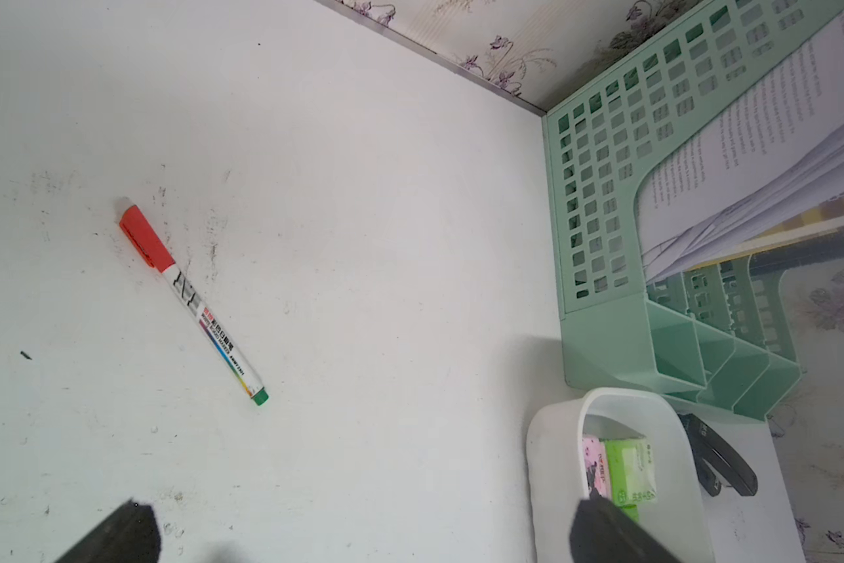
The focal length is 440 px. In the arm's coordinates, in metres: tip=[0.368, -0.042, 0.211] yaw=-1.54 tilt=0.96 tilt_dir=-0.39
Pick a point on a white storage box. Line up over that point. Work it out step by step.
White storage box: at (618, 413)
Where the gripper would land: (193, 479)
Gap right in the image ≈ 0.392 m
Gap up in the image ≈ 0.048 m
Image right, in the arm's axes = (cos(yaw), sin(yaw)) = (cos(-1.54), sin(-1.54)) = (0.031, -1.000)
Image up, in the arm's axes = (-sin(yaw), cos(yaw)) = (1.000, 0.031)
Move = gap right × image right + gap up × image up = 0.392 × (0.031, -1.000) + 0.048 × (1.000, 0.031) = (0.060, -0.391) m
New position = tip + move = (0.368, -0.042) + (0.060, -0.391) = (0.428, -0.433) m
Length of the move = √(0.060² + (-0.391)²) = 0.396 m
Lined up before moving (within 0.02 m)? 0.396 ≥ 0.02, so no
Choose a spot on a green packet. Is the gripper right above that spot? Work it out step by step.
Green packet: at (631, 465)
Where the gripper would land: (193, 479)
Gap right in the image ≈ 0.384 m
Gap up in the image ≈ 0.003 m
Image right, in the arm's axes = (cos(yaw), sin(yaw)) = (cos(-1.54), sin(-1.54)) = (0.031, -1.000)
Image up, in the arm's axes = (-sin(yaw), cos(yaw)) = (1.000, 0.031)
Move = gap right × image right + gap up × image up = 0.384 × (0.031, -1.000) + 0.003 × (1.000, 0.031) = (0.015, -0.384) m
New position = tip + move = (0.368, -0.042) + (0.015, -0.384) = (0.383, -0.426) m
Length of the move = √(0.015² + (-0.384)²) = 0.384 m
Lined up (within 0.02 m)? 0.384 ≥ 0.02, so no
